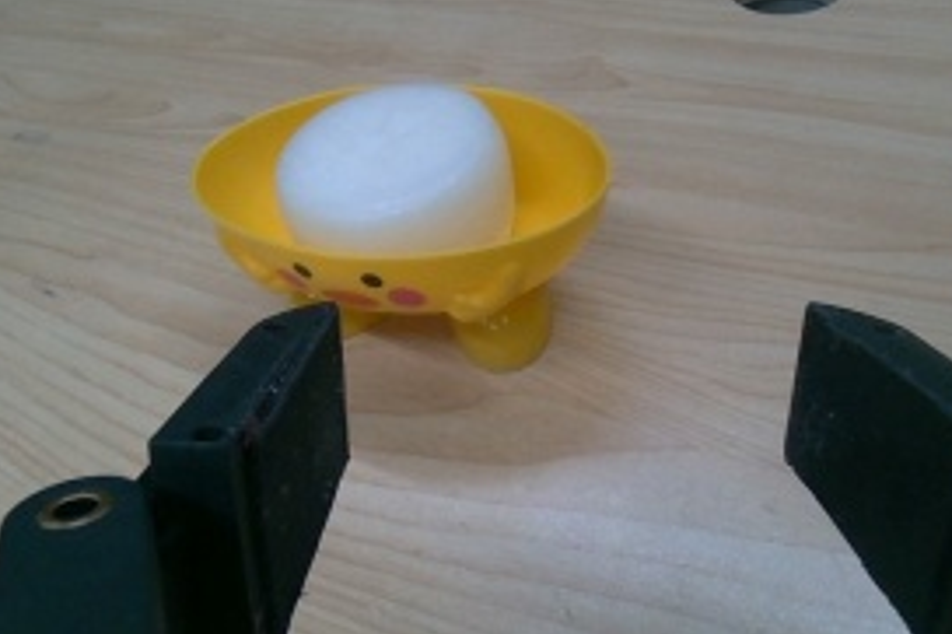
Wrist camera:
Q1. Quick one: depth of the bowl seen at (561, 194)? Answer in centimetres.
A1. 21.8

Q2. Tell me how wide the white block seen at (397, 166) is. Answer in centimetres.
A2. 6.3

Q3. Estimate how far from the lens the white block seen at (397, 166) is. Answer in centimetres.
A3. 19.7

